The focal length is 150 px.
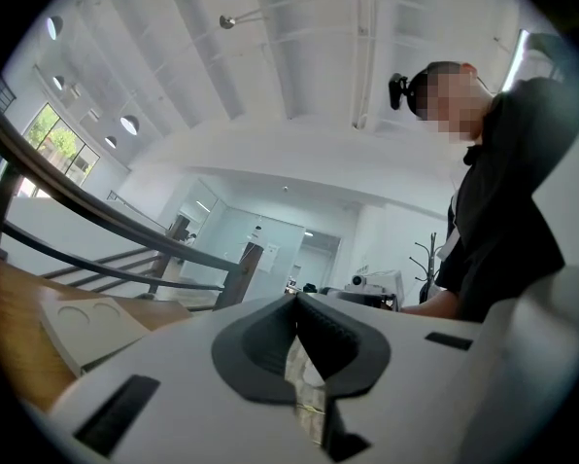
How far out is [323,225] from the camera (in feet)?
11.392

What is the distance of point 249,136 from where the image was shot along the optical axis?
7.322ft

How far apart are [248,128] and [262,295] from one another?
3444 millimetres

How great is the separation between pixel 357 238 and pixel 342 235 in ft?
1.824

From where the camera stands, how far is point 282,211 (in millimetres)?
3753

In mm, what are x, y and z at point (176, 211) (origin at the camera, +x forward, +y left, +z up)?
(2590, 2313, 401)

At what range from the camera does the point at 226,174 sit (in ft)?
7.134

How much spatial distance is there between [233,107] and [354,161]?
2.769 metres

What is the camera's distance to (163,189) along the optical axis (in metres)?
2.563

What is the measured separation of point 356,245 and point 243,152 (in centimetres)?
264.1

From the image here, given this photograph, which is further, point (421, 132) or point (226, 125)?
point (226, 125)

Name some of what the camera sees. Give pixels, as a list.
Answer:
- lid (83,320)

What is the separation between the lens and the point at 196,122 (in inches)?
116.10

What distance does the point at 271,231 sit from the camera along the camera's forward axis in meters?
3.698

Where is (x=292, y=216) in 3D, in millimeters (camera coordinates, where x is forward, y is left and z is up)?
(3665, -83, 391)

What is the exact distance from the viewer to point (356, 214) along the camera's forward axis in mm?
3418

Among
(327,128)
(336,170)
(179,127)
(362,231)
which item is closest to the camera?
(336,170)

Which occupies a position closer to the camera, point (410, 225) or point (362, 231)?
point (410, 225)
